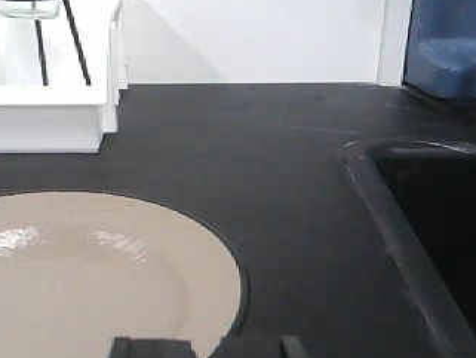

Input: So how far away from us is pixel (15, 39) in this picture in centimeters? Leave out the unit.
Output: 74.0
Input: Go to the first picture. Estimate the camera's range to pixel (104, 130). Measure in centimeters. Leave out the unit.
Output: 69.8
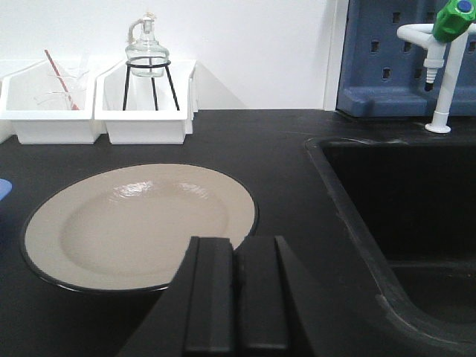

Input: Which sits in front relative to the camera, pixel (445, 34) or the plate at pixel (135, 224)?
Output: plate at pixel (135, 224)
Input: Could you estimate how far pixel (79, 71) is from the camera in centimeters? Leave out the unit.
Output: 78.0
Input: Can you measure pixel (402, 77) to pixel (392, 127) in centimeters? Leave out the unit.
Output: 14.6
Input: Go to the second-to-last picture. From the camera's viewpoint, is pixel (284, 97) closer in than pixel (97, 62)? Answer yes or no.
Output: no
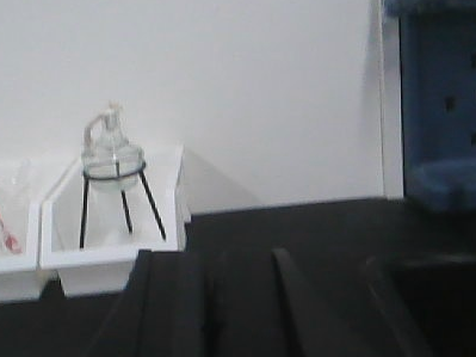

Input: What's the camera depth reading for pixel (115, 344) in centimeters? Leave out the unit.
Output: 8.5
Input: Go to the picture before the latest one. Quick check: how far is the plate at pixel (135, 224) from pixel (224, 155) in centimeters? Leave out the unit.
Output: 25.5
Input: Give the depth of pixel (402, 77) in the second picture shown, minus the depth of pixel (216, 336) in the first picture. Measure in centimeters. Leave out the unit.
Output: 45.7
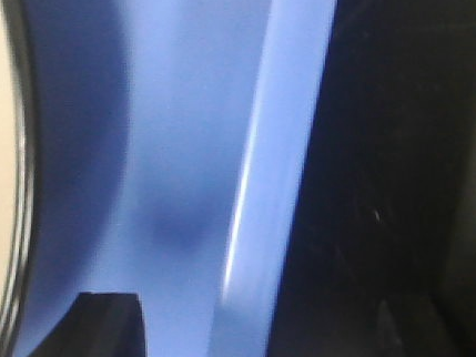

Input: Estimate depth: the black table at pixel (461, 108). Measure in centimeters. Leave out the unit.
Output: 11.5
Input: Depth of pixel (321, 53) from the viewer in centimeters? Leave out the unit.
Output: 10.9
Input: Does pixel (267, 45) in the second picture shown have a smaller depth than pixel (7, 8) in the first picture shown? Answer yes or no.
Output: no
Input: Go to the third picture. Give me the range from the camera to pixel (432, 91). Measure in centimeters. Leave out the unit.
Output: 82.0
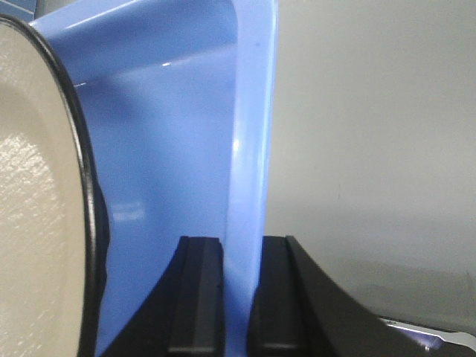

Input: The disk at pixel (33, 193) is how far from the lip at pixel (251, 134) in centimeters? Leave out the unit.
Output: 14.5
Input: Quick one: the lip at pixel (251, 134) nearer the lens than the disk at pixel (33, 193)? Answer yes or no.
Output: yes
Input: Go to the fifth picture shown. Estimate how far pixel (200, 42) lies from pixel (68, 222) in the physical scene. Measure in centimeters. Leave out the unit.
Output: 12.2
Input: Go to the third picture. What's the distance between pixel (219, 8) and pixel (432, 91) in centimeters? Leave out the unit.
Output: 31.3
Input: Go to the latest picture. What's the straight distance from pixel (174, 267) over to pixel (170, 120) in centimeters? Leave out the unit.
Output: 14.8
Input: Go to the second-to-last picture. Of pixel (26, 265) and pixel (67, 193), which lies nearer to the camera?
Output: pixel (26, 265)
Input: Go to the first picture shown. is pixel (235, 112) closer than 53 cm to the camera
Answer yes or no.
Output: no
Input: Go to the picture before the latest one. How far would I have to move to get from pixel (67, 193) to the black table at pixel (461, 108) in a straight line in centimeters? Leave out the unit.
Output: 10.3
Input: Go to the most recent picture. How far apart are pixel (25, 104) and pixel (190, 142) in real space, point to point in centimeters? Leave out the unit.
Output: 8.9
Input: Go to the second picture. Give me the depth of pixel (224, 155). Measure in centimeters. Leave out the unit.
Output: 62.3
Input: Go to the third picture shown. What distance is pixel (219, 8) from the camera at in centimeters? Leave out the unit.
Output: 80.3
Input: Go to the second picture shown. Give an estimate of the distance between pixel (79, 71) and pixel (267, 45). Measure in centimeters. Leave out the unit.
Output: 40.2
